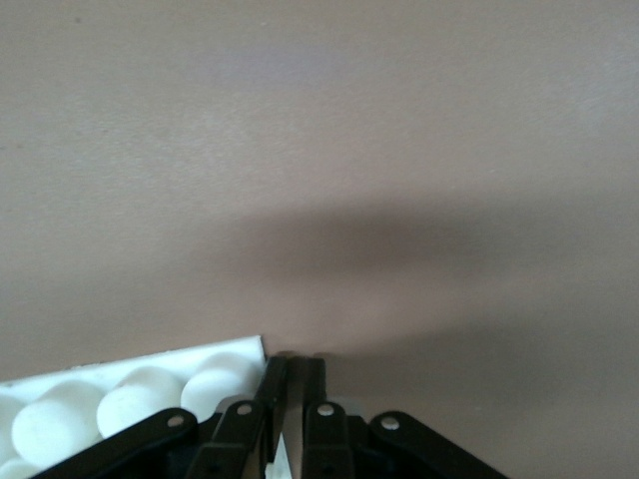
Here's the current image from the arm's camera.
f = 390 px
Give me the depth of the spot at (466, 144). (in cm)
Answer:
Depth: 15.2 cm.
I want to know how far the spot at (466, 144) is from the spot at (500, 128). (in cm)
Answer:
It comes to 1.5 cm.
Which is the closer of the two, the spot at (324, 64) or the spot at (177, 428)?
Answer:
The spot at (177, 428) is in front.
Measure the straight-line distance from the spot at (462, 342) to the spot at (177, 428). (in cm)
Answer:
It comes to 11.3 cm.
